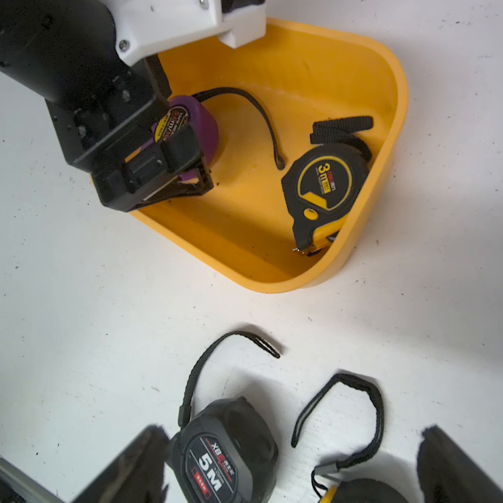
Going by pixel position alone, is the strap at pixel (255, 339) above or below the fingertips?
The strap at pixel (255, 339) appears above the fingertips in the photo.
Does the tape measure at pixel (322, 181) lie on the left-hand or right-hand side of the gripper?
Hmm, right.
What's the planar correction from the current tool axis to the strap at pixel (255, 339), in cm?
Aligning the claw with the strap at pixel (255, 339) in the gripper's own frame takes 2.4 cm left and 7.1 cm down.
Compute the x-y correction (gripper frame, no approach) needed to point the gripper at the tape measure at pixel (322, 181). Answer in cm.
The gripper should go 2.4 cm right and 3.4 cm up.
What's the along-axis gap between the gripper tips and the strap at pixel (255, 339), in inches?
About 5.2 in, forward only.
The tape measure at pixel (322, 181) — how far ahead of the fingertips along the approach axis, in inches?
Something like 6.3 in.
